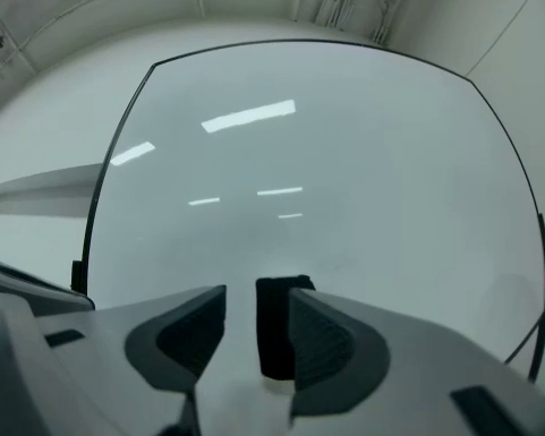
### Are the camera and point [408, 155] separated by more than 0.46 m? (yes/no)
No.

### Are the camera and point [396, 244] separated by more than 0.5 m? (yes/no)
No.

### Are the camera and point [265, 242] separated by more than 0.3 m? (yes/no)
No.

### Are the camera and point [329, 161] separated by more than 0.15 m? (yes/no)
Yes.

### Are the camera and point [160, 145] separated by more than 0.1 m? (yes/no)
Yes.

